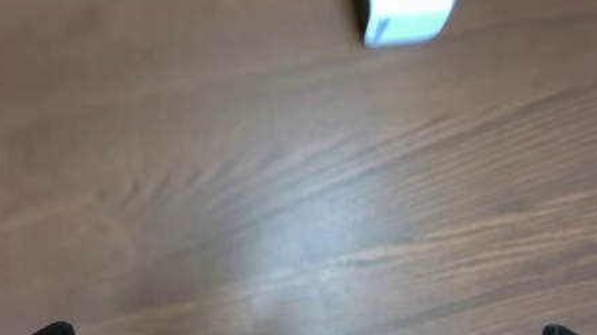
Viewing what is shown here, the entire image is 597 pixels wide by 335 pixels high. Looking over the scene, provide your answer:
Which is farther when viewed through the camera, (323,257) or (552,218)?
(552,218)

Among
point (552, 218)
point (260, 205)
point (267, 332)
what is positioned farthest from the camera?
point (552, 218)

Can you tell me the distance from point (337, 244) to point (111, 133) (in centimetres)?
25.2

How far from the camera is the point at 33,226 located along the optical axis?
41.7 cm

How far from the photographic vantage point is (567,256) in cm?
46.2

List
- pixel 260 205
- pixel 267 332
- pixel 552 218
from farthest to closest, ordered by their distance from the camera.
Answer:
pixel 552 218
pixel 260 205
pixel 267 332

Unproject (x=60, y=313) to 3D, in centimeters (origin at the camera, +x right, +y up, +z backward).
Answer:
(-21.7, -13.4, -39.9)

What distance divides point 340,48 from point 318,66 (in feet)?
0.111

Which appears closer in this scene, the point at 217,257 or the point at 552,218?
the point at 217,257

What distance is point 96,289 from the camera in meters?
0.408

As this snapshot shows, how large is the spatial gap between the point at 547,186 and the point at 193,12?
0.430 metres

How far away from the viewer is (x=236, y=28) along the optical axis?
0.495 meters

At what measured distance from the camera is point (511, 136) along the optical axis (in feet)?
1.620

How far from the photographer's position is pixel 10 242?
1.349 ft

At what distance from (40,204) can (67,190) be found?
0.028 metres

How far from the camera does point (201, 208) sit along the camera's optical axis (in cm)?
43.8

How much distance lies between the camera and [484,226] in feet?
1.515

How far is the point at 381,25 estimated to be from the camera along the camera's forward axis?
0.473m

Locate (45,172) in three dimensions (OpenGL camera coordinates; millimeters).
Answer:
(-246, -5, -432)

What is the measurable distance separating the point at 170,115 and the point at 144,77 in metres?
0.051

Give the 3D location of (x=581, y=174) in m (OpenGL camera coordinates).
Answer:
(0.315, -0.008, -0.490)

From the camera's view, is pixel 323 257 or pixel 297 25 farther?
pixel 297 25

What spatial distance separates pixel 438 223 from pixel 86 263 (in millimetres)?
348
